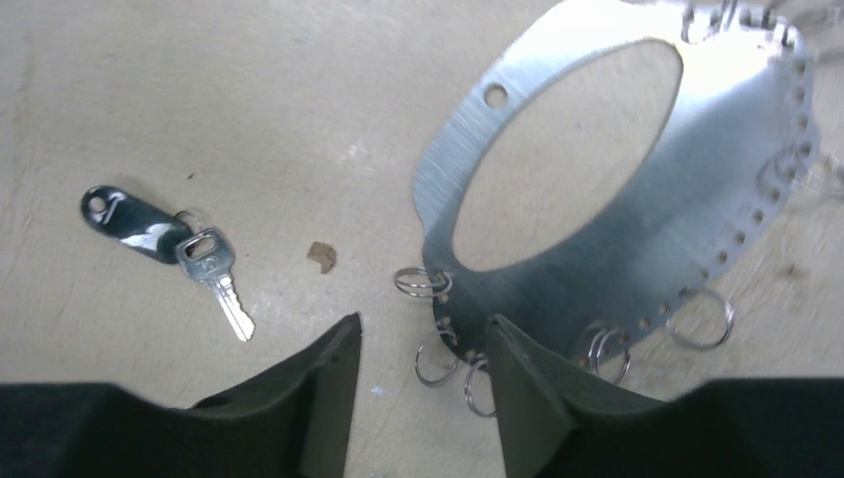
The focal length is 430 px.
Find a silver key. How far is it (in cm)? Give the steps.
Pixel: (206, 263)
Edges: (192, 236), (252, 332)
Apparent size = sqrt((252 - 192)^2 + (332 - 236)^2) = 113 px
Actual size: about 5.1 cm
Distance from the camera = focal length * actual size / apparent size = 430 * 5.1 / 113 = 19.4 cm
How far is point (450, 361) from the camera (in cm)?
18.6
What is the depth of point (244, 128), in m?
0.186
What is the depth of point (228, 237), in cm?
19.2
